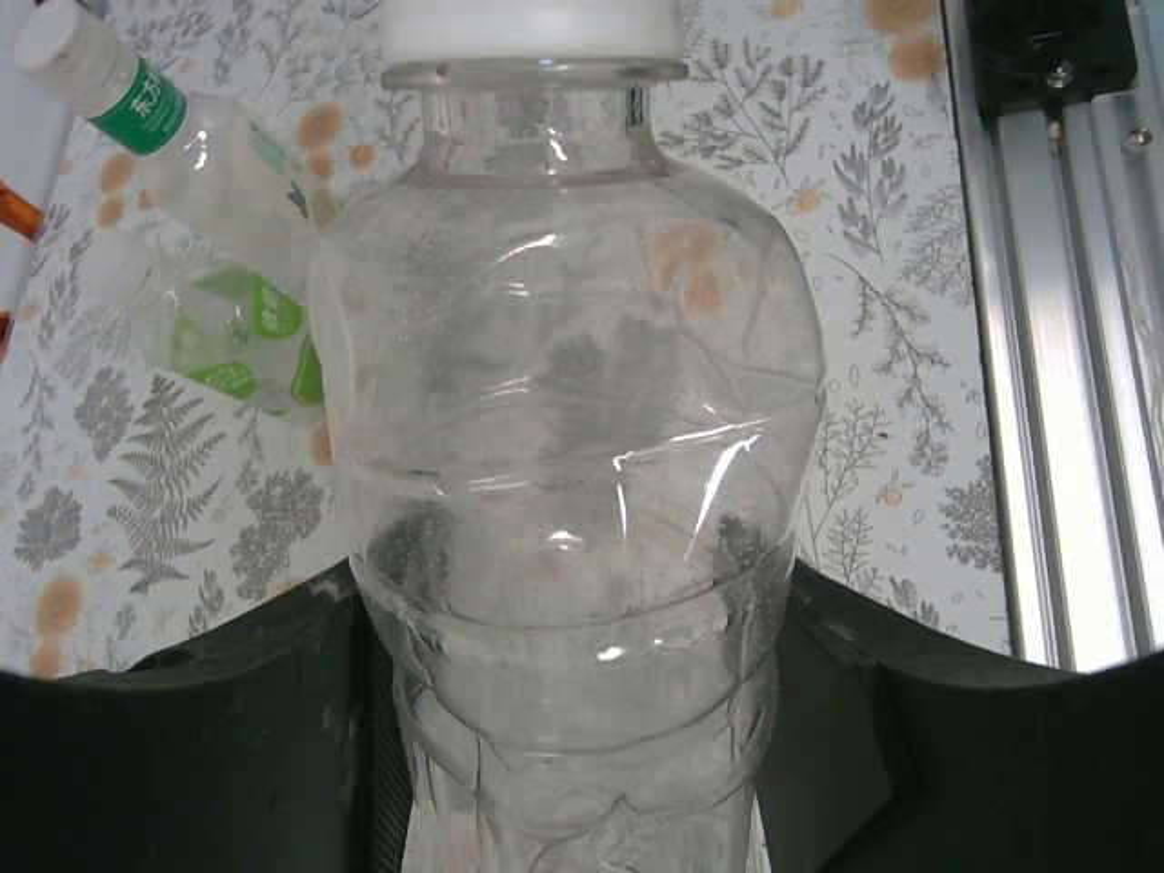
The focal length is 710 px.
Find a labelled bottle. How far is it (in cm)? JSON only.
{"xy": [211, 322], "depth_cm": 36.4}
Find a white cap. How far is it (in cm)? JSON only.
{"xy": [70, 53], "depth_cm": 30.4}
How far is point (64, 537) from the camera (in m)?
0.499
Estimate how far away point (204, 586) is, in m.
0.451
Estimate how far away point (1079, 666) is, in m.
0.302
